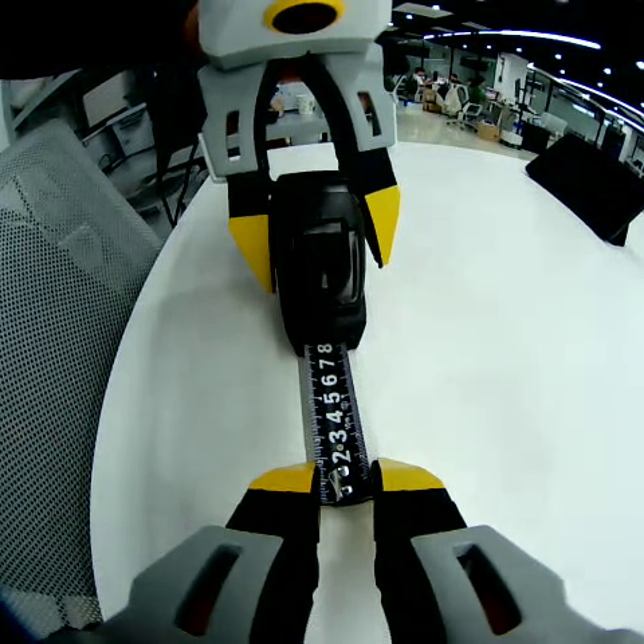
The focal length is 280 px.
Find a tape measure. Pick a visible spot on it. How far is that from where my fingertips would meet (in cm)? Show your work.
Where the fingertips would meet: at (346, 459), depth ≈ 12.5 cm
Tape measure: at (334, 416), depth ≈ 13.1 cm
Ahead = object depth - fingertip depth = 13.1 - 12.5 = 0.6 cm
Right of the fingertips ≈ -0.6 cm
Down from the fingertips ≈ -2.0 cm
Straight-line distance = sqrt(ahead^2 + right^2 + down^2) = sqrt(0.6^2 + (-0.6)^2 + (-2.0)^2) = 2.2 cm
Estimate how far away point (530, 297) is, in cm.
19.0
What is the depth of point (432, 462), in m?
0.122
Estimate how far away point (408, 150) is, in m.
0.405
